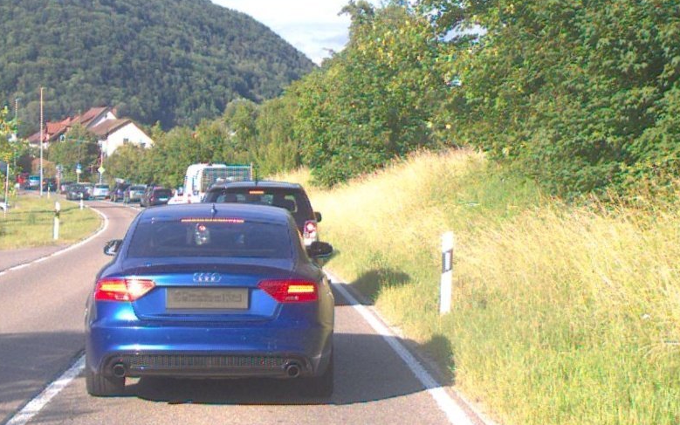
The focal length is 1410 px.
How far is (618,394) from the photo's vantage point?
8.94 m

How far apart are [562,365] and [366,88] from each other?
174ft

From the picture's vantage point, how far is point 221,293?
9703 millimetres

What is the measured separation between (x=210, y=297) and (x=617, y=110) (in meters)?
15.3

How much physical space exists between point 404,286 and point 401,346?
19.2 ft

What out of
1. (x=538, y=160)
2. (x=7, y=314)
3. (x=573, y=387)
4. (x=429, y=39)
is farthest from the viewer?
(x=429, y=39)

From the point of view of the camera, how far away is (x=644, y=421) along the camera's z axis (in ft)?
25.3

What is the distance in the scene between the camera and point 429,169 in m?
53.9

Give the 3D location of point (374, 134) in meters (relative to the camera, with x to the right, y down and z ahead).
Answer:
(1.58, -3.40, 64.67)

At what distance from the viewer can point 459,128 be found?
32187 millimetres

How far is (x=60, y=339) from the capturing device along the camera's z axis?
14.4 m

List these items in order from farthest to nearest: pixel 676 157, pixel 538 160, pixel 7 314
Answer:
pixel 538 160, pixel 676 157, pixel 7 314

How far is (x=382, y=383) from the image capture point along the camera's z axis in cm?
1128

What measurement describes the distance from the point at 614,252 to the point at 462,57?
49.6ft

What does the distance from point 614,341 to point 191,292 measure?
3.54 m

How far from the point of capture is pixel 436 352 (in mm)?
13661

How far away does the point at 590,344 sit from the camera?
491 inches

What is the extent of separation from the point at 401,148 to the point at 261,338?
54.9m

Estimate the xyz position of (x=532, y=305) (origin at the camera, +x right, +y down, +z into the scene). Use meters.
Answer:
(2.10, 0.96, 15.33)

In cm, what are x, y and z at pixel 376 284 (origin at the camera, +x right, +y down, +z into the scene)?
(55, 101, 2098)

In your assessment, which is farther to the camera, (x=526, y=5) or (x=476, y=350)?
(x=526, y=5)

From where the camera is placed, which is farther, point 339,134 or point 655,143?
point 339,134

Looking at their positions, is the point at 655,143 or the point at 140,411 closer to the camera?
the point at 140,411
